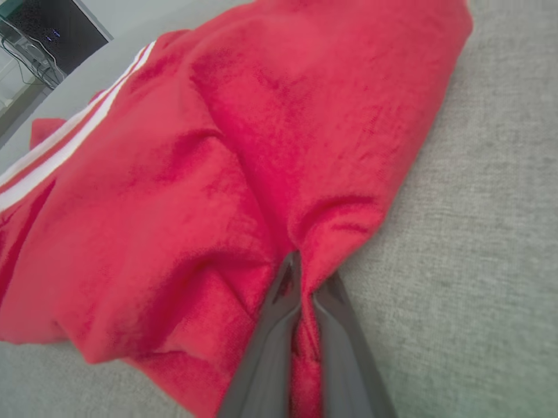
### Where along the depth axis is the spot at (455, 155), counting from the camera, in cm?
Depth: 8.6 cm.

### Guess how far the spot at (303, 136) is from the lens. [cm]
Estimated at 10.0 cm.

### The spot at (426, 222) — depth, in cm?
Close to 8.1 cm.

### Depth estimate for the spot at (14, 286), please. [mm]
Roughly 127 mm.

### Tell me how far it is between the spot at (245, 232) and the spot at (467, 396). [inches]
About 2.9 in, straight-line.

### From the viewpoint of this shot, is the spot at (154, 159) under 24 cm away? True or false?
True.

